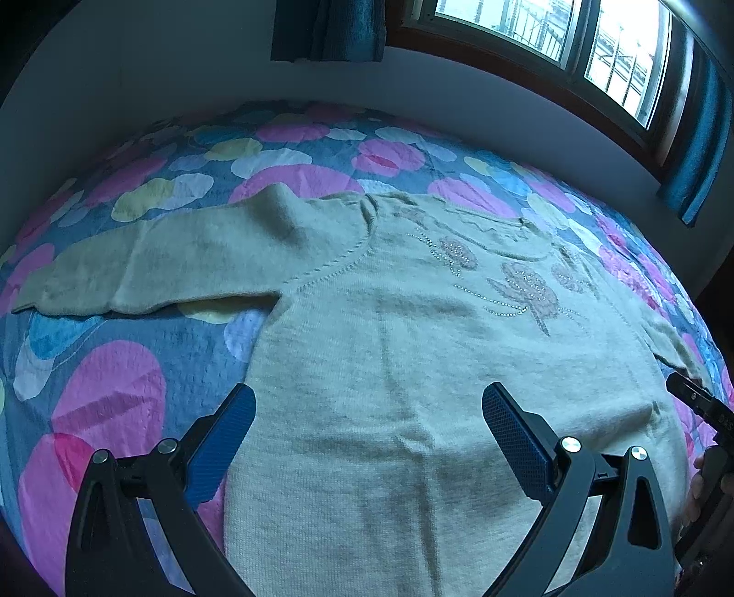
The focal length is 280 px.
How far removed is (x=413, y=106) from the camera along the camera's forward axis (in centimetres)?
60.0

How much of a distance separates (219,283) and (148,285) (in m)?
0.07

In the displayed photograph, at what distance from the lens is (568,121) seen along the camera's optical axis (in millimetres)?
539

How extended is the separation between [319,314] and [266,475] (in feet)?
0.36

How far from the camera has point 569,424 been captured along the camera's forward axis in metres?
0.15

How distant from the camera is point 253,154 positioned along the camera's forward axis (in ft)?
1.21

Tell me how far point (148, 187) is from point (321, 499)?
1.415 ft

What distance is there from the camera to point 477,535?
102 mm

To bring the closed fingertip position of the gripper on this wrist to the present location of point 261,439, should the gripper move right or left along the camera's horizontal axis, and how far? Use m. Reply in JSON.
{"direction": "left", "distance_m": 0.054}

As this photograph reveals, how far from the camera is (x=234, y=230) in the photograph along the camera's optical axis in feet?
0.79

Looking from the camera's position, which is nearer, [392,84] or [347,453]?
[347,453]

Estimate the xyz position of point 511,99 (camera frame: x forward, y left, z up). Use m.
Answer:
(0.537, -0.394, 0.568)

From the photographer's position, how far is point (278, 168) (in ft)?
1.13

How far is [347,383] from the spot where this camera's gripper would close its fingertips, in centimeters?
2.8

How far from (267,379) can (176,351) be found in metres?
0.07

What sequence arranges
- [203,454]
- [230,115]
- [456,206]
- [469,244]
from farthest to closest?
[230,115] → [456,206] → [469,244] → [203,454]

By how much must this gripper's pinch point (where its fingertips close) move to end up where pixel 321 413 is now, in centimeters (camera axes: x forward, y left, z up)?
(0.9, 2.4, -2.1)

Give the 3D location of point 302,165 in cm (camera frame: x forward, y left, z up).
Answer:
(35.8, 9.3, 20.2)

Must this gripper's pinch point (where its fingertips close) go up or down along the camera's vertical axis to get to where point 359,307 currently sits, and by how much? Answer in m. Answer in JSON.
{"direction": "up", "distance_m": 0.034}

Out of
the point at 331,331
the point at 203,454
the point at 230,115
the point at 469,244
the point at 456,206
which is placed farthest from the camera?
the point at 230,115

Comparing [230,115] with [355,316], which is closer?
[355,316]

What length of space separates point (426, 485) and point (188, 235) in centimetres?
27.9

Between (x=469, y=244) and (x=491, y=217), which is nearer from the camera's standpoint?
(x=469, y=244)

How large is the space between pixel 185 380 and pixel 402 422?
0.13 metres

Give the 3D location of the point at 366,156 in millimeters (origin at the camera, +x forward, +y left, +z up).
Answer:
(416, 1, 247)

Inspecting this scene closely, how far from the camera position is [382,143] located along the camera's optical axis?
46.8 cm

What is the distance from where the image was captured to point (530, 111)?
55.0 cm
